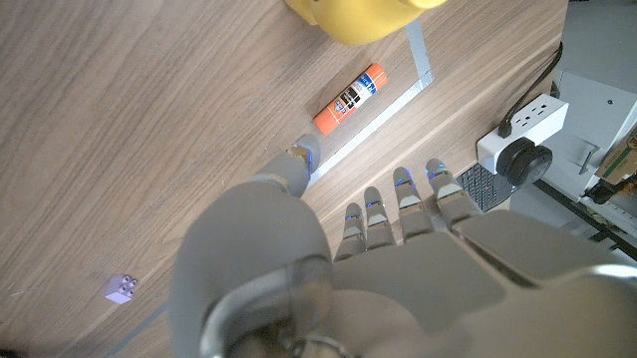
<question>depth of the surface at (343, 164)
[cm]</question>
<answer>About 38.3 centimetres from the camera.</answer>
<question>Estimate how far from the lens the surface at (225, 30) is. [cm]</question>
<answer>23.1 centimetres or so.</answer>
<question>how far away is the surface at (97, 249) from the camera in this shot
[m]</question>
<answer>I'd estimate 0.332 metres.</answer>
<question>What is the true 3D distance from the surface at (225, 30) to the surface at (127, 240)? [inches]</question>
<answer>My estimate is 12.7 inches.</answer>
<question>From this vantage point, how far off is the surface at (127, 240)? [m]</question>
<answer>Looks like 0.340 metres.</answer>
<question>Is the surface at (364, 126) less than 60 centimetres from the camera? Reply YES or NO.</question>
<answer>YES.</answer>
